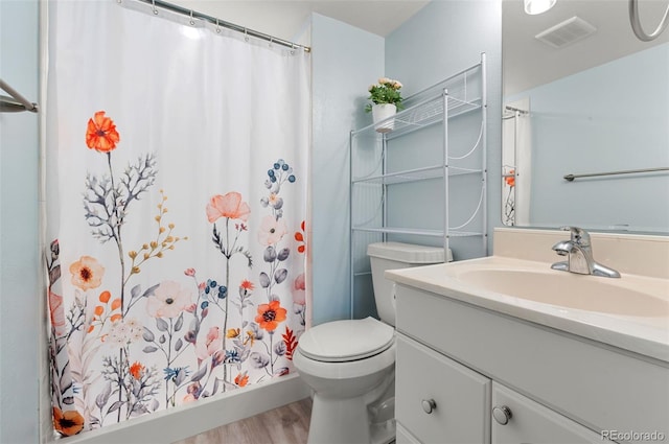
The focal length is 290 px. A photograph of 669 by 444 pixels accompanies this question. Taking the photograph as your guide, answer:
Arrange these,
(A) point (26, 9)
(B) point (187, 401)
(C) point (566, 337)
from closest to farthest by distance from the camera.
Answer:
(C) point (566, 337) < (A) point (26, 9) < (B) point (187, 401)

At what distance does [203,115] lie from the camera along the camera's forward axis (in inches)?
53.0

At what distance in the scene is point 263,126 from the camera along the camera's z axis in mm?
1497

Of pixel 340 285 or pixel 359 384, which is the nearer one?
pixel 359 384

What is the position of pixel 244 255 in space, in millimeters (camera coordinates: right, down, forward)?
(-456, 169, 1440)

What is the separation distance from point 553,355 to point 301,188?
1.31 m

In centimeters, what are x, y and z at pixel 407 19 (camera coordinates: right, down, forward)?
(41, -115, 161)

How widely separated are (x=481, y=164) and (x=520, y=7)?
0.60m

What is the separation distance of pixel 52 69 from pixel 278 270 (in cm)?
122

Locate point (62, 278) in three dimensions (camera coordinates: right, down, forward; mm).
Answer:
(-1045, 217, 1097)

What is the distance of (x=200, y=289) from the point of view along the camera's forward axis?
52.8 inches

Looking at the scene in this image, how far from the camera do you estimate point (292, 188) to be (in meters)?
1.58

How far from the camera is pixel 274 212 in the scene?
1525 millimetres

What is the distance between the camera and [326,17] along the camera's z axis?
1.61 m

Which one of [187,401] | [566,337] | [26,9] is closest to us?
[566,337]

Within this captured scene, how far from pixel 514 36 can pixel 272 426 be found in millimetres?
1991

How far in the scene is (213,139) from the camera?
137 centimetres

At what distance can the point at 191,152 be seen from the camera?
1.32 meters

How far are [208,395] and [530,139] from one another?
1.78 m

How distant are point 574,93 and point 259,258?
4.72ft

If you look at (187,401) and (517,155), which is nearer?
(517,155)

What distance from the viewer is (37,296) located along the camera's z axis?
1035mm

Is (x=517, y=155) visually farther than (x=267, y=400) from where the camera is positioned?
No
